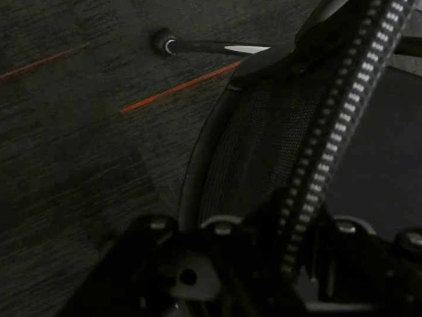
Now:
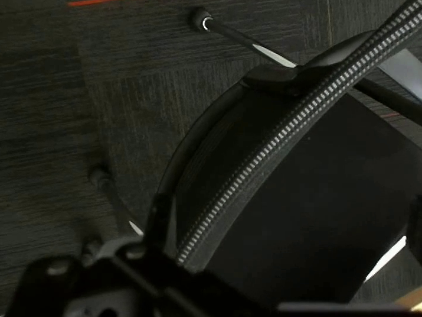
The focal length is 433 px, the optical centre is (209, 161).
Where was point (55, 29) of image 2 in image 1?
[113, 140]
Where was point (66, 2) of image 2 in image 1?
[118, 109]
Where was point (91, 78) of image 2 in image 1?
[159, 179]
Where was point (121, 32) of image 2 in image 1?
[179, 125]
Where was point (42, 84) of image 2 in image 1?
[111, 199]
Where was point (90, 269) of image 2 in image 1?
on the gripper
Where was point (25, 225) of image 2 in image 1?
out of view
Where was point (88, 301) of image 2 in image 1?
on the gripper
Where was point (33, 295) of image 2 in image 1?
on the gripper
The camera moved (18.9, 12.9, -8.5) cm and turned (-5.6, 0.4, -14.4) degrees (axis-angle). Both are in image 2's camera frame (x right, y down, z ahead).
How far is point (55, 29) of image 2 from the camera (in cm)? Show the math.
Same point in image 1: (113, 140)
Lens distortion: small
Corrected for the turn = (113, 140) rotated by (5.6, -0.4, 14.4) degrees = (122, 74)
Shift in x = 122 - 55 = 67 px
Pixels from centre = 122 - 209 = -87 px
Depth = (focal length * move right - pixels from centre * move ahead) / shift = (433 * 18.9 - (-87) * (-8.5)) / 67 = (8183.7 - 739.5) / 67 = 7444.2 / 67 = 111.1 cm
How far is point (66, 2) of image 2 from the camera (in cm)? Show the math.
Same point in image 1: (118, 109)
Lens distortion: small
Corrected for the turn = (118, 109) rotated by (5.6, -0.4, 14.4) degrees = (135, 44)
Shift in x = 135 - 66 = 69 px
Pixels from centre = 135 - 209 = -74 px
Depth = (focal length * move right - pixels from centre * move ahead) / shift = (433 * 18.9 - (-74) * (-8.5)) / 69 = (8183.7 - 629) / 69 = 7554.7 / 69 = 109.5 cm
